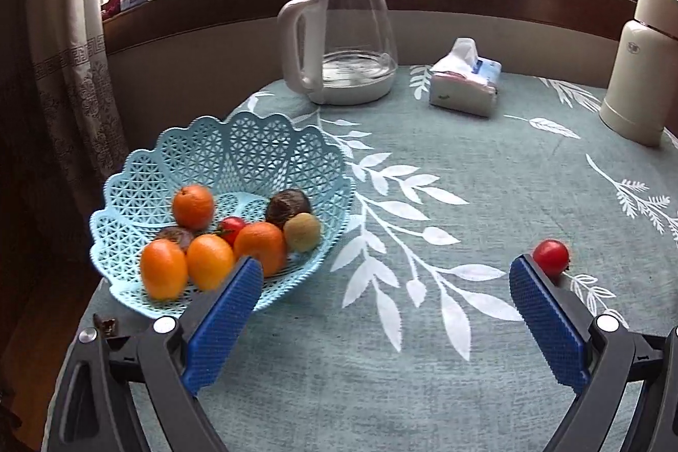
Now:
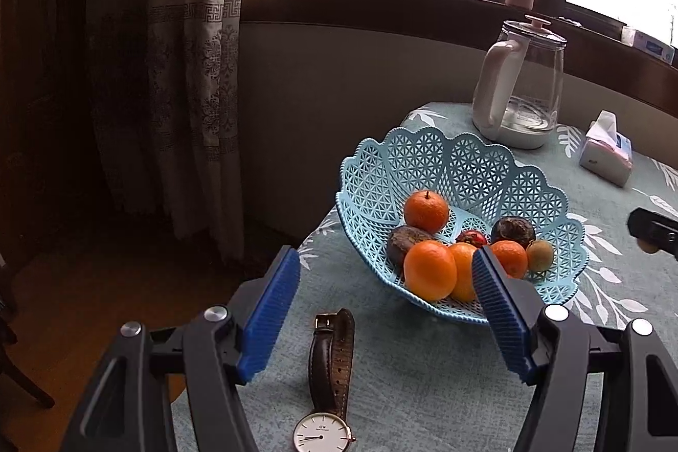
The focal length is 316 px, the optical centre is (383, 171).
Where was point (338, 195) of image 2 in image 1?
[97, 213]
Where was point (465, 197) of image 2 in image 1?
[250, 178]
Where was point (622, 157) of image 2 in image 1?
[478, 83]
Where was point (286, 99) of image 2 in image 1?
[164, 115]
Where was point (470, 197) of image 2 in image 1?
[256, 178]
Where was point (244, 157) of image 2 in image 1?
hidden
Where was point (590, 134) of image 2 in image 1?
[436, 67]
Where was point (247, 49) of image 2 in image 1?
[121, 77]
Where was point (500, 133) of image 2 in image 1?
[326, 94]
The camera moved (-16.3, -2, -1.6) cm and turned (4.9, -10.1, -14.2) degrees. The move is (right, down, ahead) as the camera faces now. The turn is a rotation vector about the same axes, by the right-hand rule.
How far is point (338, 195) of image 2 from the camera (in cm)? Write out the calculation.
Match in image 1: (97, 213)
Lens distortion: too large to triangulate
Estimated depth ~ 22.0 cm
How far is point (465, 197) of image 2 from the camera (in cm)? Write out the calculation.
Match in image 1: (250, 178)
Lens distortion: too large to triangulate
Estimated depth ~ 32.1 cm
